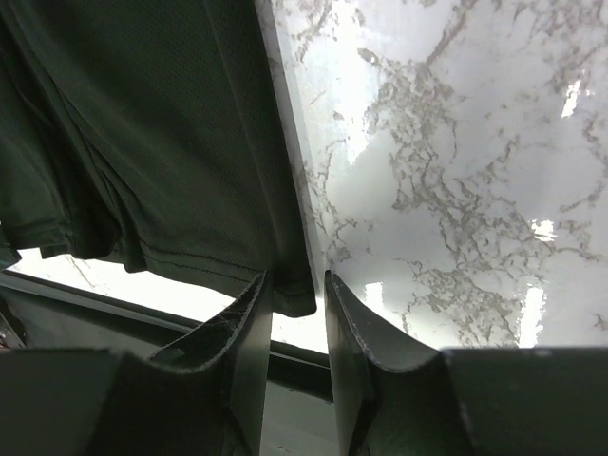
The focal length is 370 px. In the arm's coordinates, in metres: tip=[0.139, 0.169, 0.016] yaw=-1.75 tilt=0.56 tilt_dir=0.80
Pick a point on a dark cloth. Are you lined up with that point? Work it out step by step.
Dark cloth: pixel (144, 161)
Spot straight below the gripper: (298, 279)
Offset right in the picture ~ -0.074 m
Offset up in the picture ~ 0.037 m
Picture right, in the arm's axes = (cos(yaw), sin(yaw)) = (cos(-1.75), sin(-1.75)) = (-0.178, -0.984)
Picture up, in the arm's axes = (-sin(yaw), cos(yaw)) = (0.984, -0.178)
Move = offset right * picture right + offset up * picture up = -0.074 * (-0.178, -0.984) + 0.037 * (0.984, -0.178) = (0.050, 0.066) m
New position = tip + move = (0.139, 0.169) + (0.050, 0.066) = (0.189, 0.235) m
Distance to move = sqrt(0.050**2 + 0.066**2) = 0.083 m
Lined up (within 0.02 m)? 0.083 >= 0.02, so no
